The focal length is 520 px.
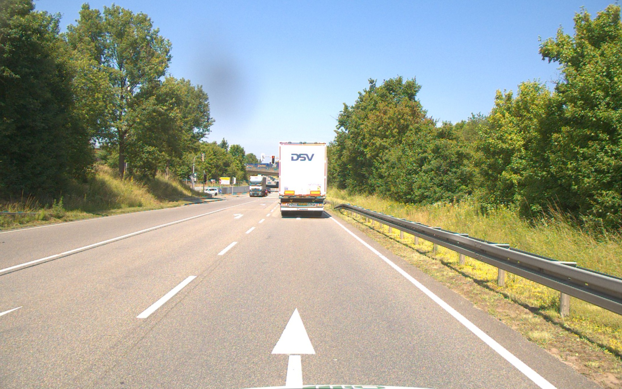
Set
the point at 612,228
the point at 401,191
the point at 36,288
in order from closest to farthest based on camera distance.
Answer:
the point at 36,288, the point at 612,228, the point at 401,191

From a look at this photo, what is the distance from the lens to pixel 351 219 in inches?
1047

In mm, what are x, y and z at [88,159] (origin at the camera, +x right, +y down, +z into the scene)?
(-14136, -1884, 32539)

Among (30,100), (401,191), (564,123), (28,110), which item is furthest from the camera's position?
(401,191)

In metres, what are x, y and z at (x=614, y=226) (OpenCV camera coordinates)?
(6.51, 0.73, 11.43)

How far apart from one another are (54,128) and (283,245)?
18.7m

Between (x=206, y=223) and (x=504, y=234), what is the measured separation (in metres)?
13.0

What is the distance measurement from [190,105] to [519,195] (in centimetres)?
5277

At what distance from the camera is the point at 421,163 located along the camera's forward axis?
30.4 m

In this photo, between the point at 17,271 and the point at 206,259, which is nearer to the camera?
the point at 17,271

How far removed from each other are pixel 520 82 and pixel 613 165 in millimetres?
9713

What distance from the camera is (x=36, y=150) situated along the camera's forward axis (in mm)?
26066

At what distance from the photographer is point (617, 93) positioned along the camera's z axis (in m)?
11.5

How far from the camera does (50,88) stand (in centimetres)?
2709

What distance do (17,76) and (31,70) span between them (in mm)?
1237

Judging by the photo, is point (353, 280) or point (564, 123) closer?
point (353, 280)

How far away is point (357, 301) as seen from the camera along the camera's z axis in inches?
287

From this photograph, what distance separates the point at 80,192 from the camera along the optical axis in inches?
1292

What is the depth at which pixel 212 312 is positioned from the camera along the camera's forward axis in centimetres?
663

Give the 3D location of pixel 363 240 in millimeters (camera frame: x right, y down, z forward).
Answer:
(1463, 1450, 16233)

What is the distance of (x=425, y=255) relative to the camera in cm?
1190

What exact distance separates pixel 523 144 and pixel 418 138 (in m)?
12.7

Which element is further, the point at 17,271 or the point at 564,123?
the point at 564,123
